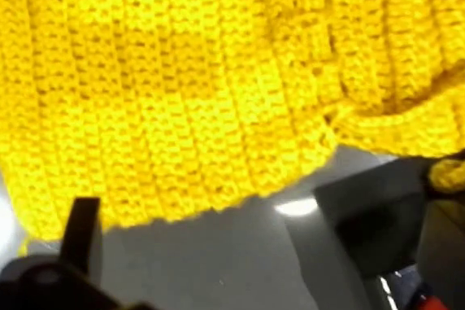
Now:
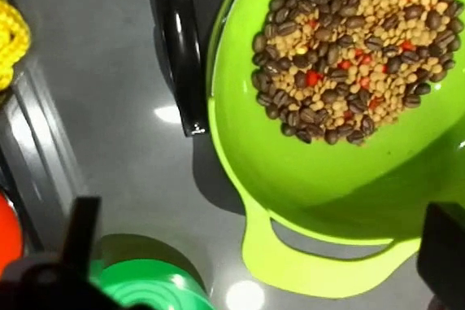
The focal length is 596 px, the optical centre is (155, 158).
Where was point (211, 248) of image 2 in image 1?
out of view
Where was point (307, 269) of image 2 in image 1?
out of view
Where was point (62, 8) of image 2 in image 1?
out of view
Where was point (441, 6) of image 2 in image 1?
out of view
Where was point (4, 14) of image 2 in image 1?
out of view
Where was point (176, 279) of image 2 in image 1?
out of view
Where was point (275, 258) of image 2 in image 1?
out of view
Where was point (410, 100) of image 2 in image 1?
out of view
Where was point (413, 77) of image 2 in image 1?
out of view
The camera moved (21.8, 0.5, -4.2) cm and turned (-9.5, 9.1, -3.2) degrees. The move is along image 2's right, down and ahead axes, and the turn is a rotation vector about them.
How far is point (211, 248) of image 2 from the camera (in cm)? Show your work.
Match in image 1: out of view, so can't triangulate
Estimated depth ≈ 42.5 cm
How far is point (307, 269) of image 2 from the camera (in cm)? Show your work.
Match in image 1: out of view, so can't triangulate
Estimated depth ≈ 33.5 cm
